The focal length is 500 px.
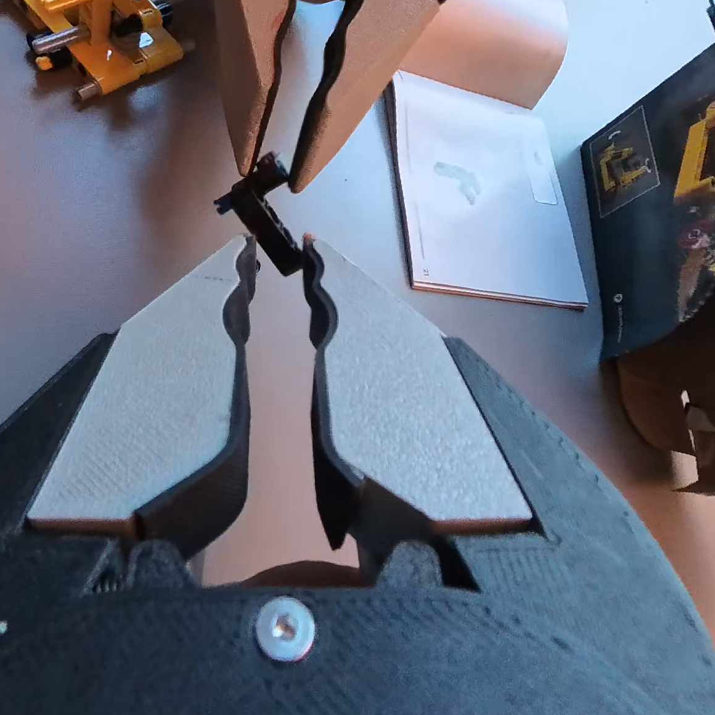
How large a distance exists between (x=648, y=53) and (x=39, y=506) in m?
0.482

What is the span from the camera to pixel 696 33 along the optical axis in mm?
438

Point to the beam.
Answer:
(266, 231)

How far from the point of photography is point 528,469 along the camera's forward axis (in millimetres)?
78

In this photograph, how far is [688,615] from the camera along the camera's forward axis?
6.6 centimetres

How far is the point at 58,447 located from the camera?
0.069m

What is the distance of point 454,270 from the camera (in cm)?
22.4

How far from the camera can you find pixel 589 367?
0.253m

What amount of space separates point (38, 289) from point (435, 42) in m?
0.217

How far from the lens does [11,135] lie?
0.466 feet

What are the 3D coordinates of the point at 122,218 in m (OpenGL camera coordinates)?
(-0.081, 0.048, -0.156)

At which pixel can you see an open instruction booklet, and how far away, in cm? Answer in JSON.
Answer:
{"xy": [484, 195], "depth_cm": 24.6}

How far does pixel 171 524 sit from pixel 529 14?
0.295 m

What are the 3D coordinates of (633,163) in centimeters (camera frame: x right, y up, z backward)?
(13.9, 10.2, -26.8)

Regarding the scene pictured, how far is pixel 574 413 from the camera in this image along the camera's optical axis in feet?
0.786

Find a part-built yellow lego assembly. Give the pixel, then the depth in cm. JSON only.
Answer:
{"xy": [93, 23], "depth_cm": 14.7}
